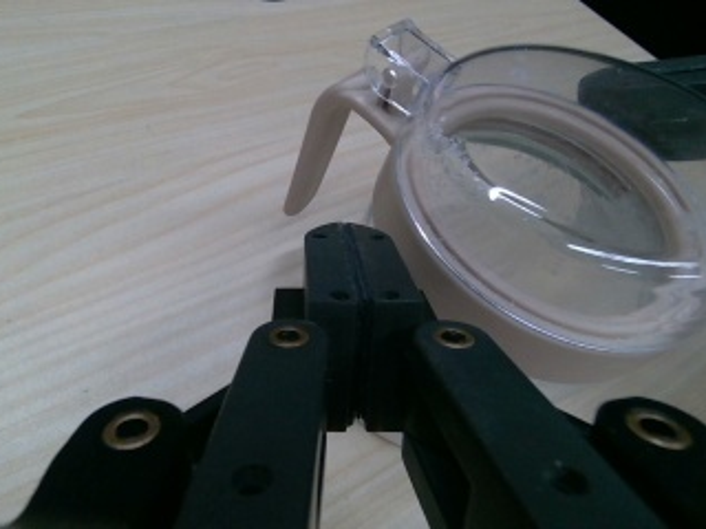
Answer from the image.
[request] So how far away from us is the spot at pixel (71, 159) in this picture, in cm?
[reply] Roughly 20.1 centimetres.
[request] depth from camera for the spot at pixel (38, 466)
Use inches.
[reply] Roughly 5.4 inches.
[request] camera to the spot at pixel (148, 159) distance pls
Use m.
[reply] Roughly 0.211 metres.
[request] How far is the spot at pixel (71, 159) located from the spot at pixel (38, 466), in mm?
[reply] Roughly 129 millimetres.
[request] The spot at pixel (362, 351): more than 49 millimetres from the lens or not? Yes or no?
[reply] Yes.
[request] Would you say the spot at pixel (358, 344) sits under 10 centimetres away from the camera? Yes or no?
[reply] Yes.
